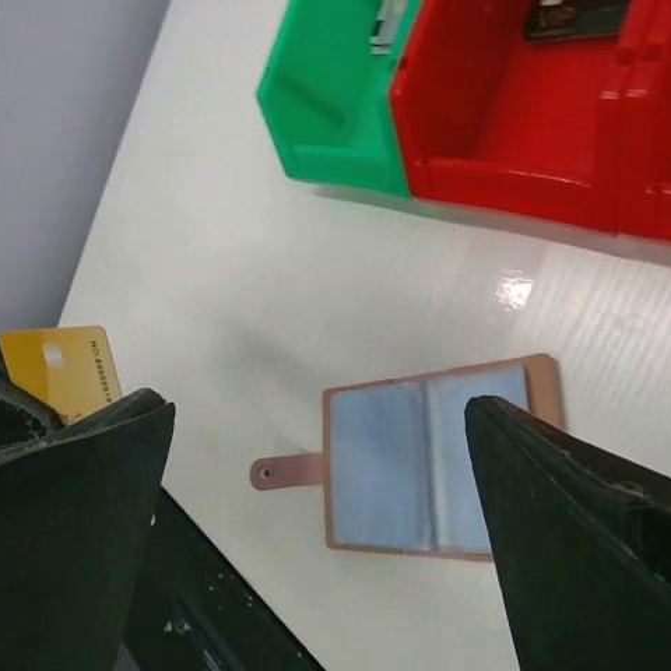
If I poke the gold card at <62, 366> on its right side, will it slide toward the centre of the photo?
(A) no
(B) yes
A
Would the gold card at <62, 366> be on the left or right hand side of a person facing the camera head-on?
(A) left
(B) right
B
